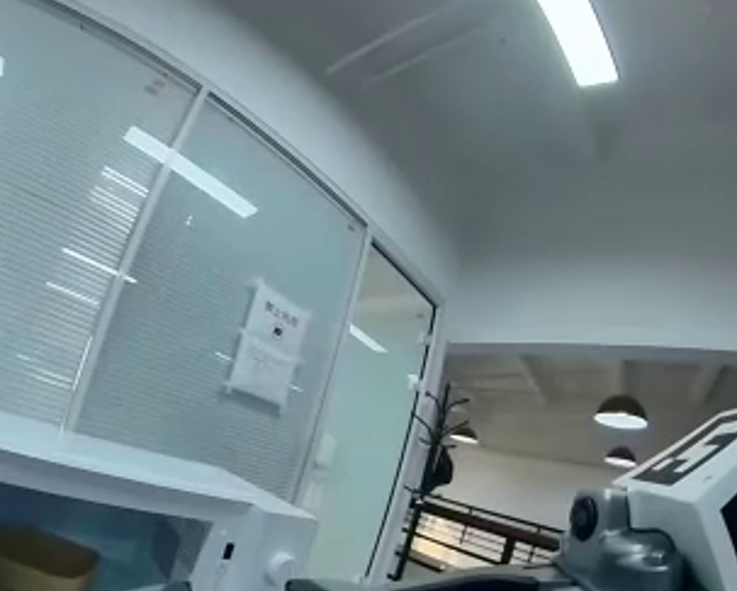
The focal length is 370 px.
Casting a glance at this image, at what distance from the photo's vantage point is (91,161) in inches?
39.70

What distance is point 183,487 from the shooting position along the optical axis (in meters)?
0.33

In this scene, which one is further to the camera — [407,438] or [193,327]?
[407,438]

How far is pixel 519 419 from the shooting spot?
15.120 feet

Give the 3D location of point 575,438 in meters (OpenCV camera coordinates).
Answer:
(2.529, 1.507, 4.174)

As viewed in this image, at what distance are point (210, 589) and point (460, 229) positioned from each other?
125.32 inches

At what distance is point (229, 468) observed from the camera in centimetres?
125.9

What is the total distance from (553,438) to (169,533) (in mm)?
4830

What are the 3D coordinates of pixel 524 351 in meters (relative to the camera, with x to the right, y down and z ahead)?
(1.059, 0.335, 2.566)

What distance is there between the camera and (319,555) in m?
1.66

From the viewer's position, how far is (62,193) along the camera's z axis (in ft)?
3.00

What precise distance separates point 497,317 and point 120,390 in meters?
2.43

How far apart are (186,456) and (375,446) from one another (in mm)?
1266

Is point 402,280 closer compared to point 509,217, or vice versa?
point 402,280

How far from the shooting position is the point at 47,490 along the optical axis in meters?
0.22

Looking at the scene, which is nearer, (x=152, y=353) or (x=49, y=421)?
(x=49, y=421)

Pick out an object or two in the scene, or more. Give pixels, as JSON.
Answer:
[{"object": "container", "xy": [40, 570]}]

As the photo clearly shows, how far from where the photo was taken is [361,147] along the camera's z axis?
2253 millimetres
